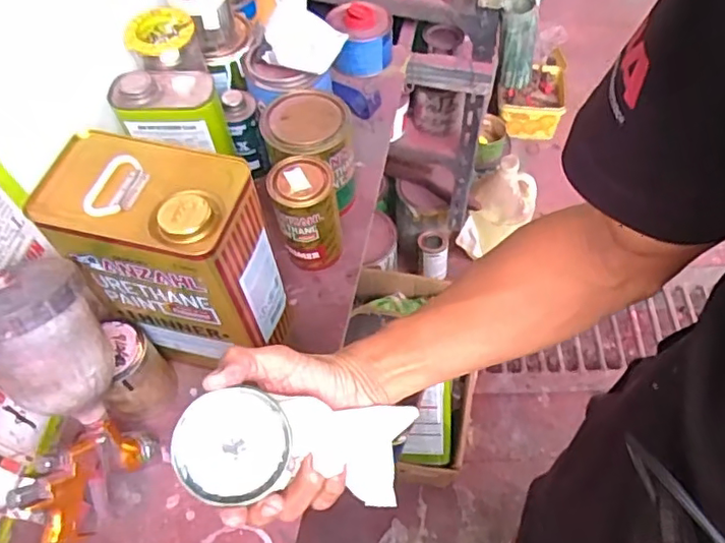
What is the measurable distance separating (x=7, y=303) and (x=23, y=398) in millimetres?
87

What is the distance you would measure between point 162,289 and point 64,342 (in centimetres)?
8.8

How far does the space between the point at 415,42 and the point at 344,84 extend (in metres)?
0.218

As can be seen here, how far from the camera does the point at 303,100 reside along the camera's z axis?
0.745 meters

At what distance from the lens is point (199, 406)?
0.389m

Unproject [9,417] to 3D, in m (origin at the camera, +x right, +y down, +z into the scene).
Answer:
(-0.341, 0.143, 0.584)

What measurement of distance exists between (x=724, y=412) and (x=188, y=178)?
1.427 feet

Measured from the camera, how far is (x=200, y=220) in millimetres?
492

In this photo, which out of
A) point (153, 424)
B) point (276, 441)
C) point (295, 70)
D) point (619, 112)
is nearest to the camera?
point (619, 112)

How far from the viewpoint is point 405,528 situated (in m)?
1.228

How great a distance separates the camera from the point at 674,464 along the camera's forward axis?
40.3cm

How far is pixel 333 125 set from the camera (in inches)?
27.94

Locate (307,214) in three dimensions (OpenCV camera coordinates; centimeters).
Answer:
(-5.9, -6.2, 66.4)

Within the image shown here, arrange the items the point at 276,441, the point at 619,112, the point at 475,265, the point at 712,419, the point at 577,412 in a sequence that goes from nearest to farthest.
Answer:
the point at 619,112, the point at 712,419, the point at 276,441, the point at 475,265, the point at 577,412

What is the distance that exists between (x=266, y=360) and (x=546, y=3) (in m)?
2.160

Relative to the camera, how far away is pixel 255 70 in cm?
76.6

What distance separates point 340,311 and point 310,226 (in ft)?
0.380

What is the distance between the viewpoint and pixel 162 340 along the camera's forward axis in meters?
0.634

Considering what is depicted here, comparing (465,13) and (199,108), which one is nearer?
(199,108)

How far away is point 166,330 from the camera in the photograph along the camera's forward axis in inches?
24.11

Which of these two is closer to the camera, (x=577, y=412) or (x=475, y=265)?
(x=475, y=265)

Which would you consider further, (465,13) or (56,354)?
(465,13)

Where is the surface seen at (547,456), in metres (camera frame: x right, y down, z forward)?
(0.412, 0.410, 1.262)
